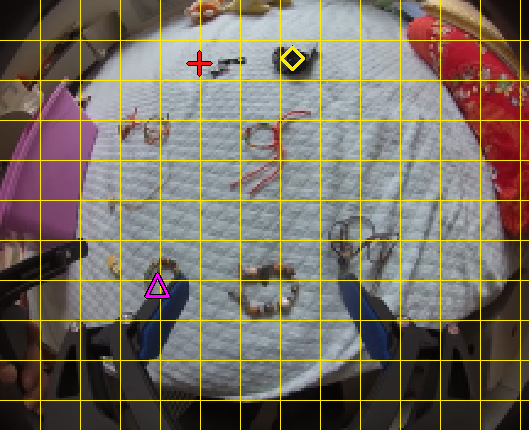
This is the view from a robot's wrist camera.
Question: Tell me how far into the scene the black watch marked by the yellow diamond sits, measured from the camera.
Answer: 27.1cm.

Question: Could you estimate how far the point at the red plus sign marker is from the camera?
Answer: 33.7cm.

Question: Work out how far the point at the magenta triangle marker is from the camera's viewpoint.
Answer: 22.8cm.

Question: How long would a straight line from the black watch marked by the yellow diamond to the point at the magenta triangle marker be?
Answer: 42.2cm.

